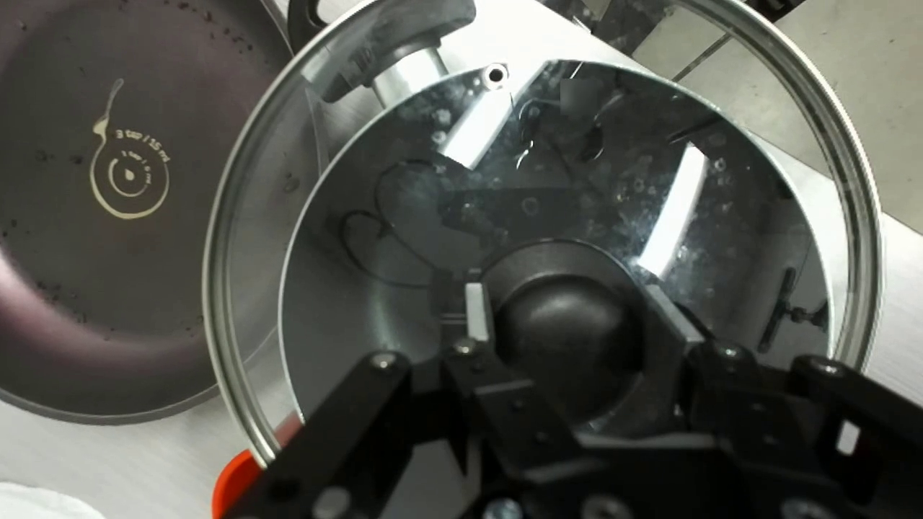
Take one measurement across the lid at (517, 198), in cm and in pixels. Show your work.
Actual size ≈ 24.8 cm
Opposite edges: (207, 250), (858, 142)
Size in pixels = sqrt((858 - 207)^2 + (250 - 142)^2) = 660 px
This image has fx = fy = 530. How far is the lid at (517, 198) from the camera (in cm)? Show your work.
Depth = focal length * actual size / size in pixels = 530 * 24.8 / 660 = 19.9 cm
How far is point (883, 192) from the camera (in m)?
1.129
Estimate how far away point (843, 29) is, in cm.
110.4
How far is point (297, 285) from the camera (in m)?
0.204
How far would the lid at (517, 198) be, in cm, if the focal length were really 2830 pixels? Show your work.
Depth = focal length * actual size / size in pixels = 2830 * 24.8 / 660 = 106.3 cm
